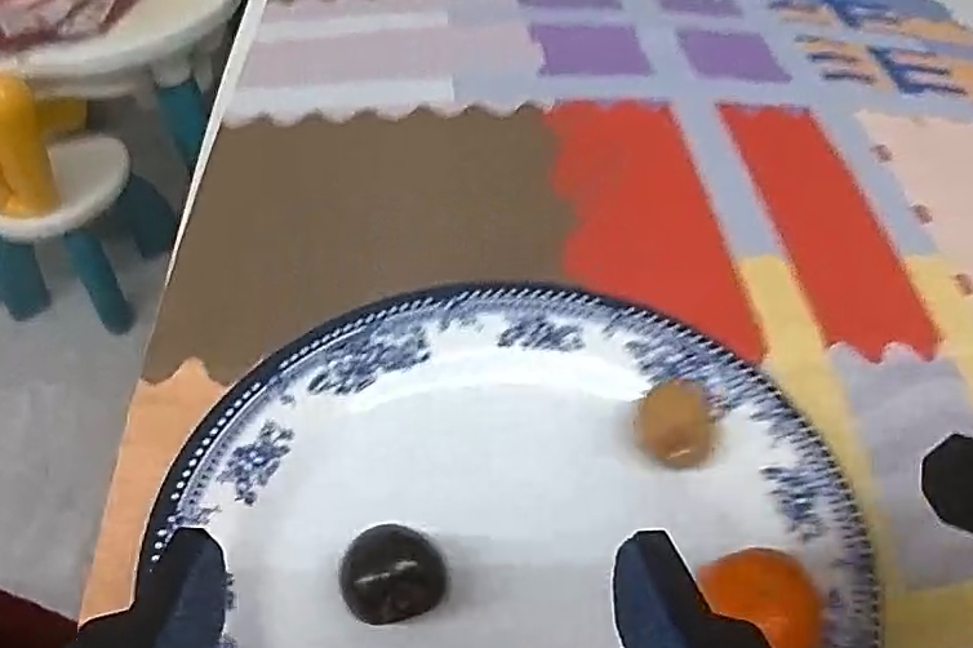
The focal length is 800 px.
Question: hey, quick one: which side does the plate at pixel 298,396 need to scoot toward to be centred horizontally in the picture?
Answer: right

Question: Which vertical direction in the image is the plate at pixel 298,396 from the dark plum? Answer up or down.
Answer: up

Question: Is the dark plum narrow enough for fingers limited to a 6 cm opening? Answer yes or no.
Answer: yes

